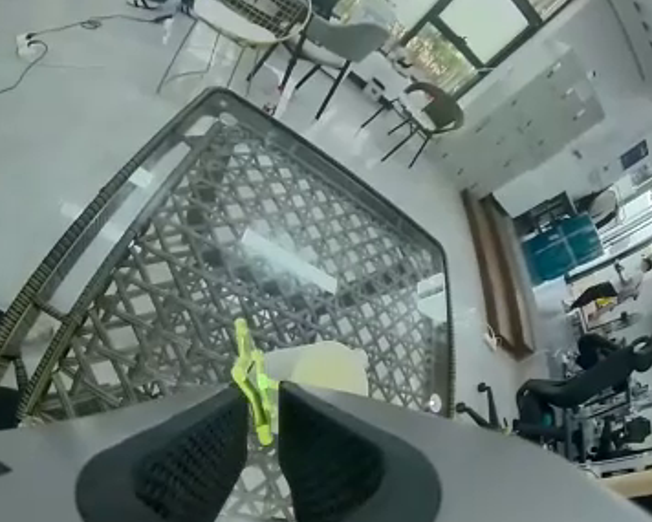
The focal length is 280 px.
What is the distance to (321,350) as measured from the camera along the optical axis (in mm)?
222

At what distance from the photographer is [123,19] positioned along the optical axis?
1.169 metres

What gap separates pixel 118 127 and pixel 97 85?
0.338 m

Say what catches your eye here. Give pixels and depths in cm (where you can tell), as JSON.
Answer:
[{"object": "lattice table", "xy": [286, 228], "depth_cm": 41.4}, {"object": "cup", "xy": [326, 370]}, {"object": "green star stick", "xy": [253, 383]}]

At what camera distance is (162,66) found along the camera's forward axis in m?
1.208

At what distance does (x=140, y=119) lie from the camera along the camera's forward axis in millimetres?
1008

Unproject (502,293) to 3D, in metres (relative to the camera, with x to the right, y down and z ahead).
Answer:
(1.620, 0.305, 2.405)

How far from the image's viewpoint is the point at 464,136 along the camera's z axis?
8.577ft

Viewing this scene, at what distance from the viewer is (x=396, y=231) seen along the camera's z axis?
592mm

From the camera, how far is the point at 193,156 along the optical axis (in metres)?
0.348

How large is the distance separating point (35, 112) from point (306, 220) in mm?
1345

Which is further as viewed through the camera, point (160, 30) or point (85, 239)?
point (160, 30)

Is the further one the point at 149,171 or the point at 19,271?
the point at 19,271

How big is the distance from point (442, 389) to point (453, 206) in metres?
2.622

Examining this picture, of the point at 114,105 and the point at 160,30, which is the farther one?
the point at 160,30

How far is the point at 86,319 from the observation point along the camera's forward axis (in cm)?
20.3

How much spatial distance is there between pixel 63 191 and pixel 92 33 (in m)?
1.251

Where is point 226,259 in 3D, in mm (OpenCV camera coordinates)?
(-124, -2, 329)
